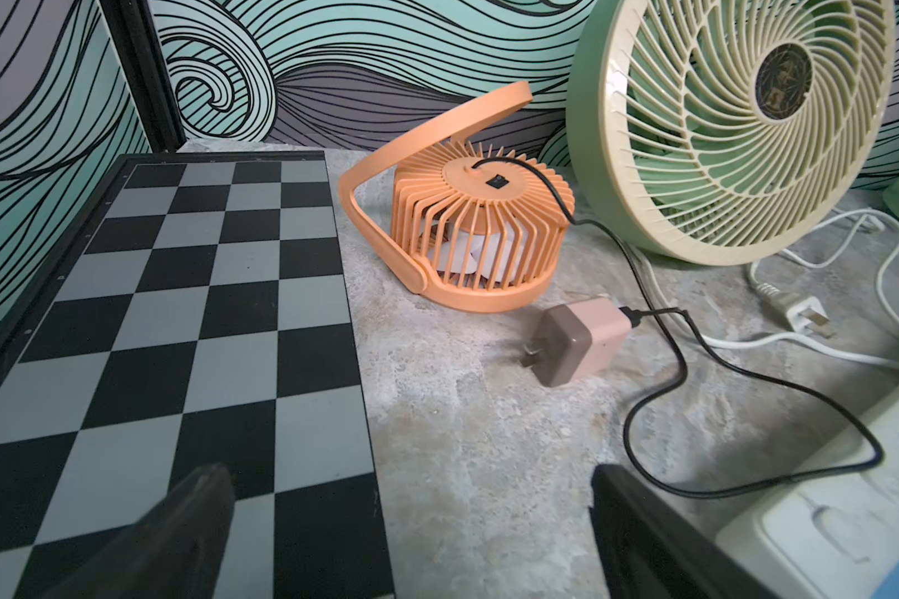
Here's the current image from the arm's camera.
How much more forward travel do the fingers need to be level with the power strip near (851,535)?
Answer:
22 mm
Looking at the gripper, is the orange fan near (469,247) off to its left or its right?
Answer:
Right
Please state the horizontal and vertical adjustment that aligns the gripper's axis with the power strip near (851,535).
Answer:
170 mm right and 61 mm down
What's the depth to the orange fan near (469,247)?
Answer:
225 mm
